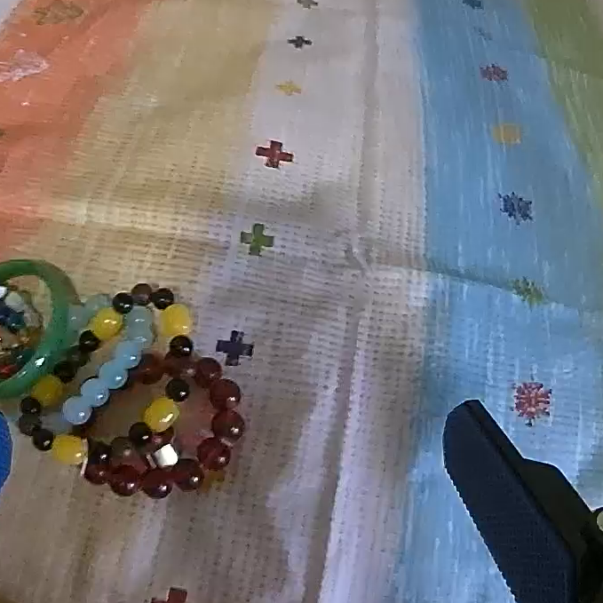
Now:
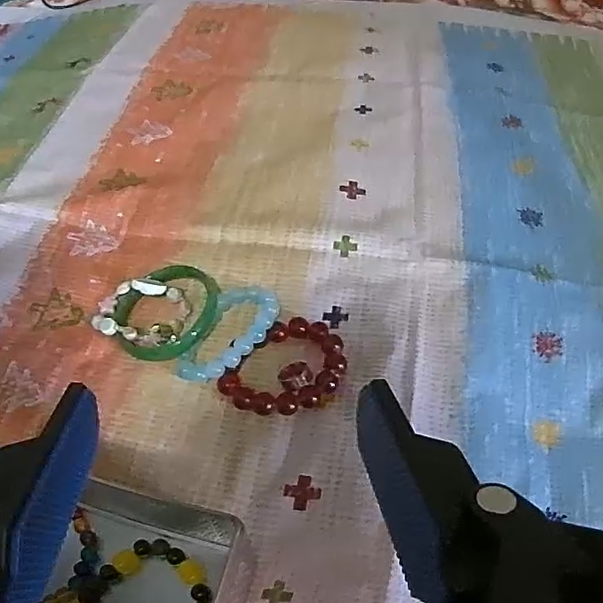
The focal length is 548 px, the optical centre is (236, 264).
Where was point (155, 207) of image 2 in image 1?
[10, 169]
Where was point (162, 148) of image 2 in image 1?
[33, 88]
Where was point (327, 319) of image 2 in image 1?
[221, 351]
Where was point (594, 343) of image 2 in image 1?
[590, 396]
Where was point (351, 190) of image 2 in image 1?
[272, 154]
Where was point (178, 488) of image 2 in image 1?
[13, 587]
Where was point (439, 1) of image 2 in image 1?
out of view
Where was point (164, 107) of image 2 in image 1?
[45, 34]
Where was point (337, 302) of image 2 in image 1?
[239, 325]
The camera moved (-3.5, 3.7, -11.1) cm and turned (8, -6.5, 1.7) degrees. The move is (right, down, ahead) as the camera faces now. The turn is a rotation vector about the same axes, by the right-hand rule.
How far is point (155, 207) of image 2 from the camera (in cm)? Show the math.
Same point in image 1: (10, 169)
Lens distortion: too large to triangulate
Depth by eye ≈ 42.7 cm
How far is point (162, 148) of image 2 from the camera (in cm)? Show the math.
Same point in image 1: (33, 88)
Lens distortion: too large to triangulate
Depth by eye ≈ 47.5 cm
